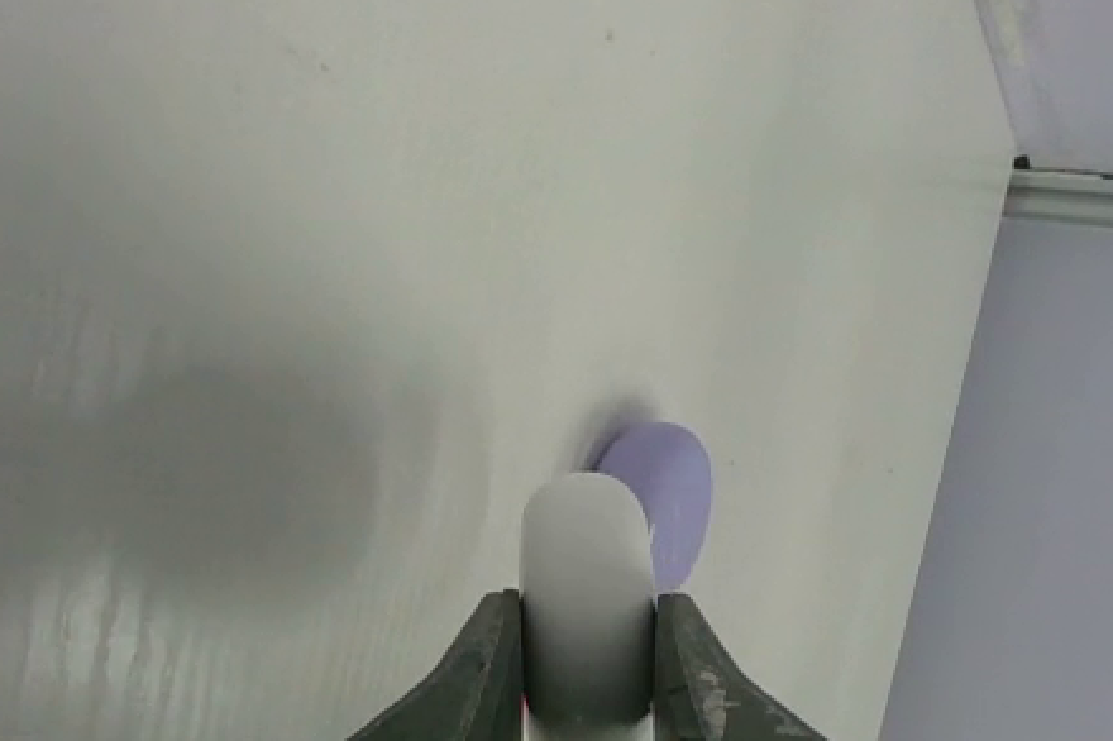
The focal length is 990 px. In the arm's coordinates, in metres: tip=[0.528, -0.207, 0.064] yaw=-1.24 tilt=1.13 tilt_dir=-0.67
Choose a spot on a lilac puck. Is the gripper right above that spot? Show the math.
Lilac puck: pixel (658, 459)
Where the gripper would land: (341, 542)
Error right in the image ≈ 0.092 m
Error up in the image ≈ -0.012 m (measured in the arm's xy plane; from this camera angle, the point appears above the landing spot)
Image right, in the arm's axes = (cos(yaw), sin(yaw)) = (cos(-1.24), sin(-1.24)) = (0.325, -0.946)
Image up, in the arm's axes = (-sin(yaw), cos(yaw)) = (0.946, 0.325)
Move = error right * image right + error up * image up = 0.092 * (0.325, -0.946) + (-0.012) * (0.946, 0.325) = (0.019, -0.091) m
New position = tip + move = (0.528, -0.207) + (0.019, -0.091) = (0.547, -0.298) m
Length of the move = sqrt(0.019^2 + (-0.091)^2) = 0.093 m
Lined up (within 0.02 m)? 0.093 >= 0.02, so no
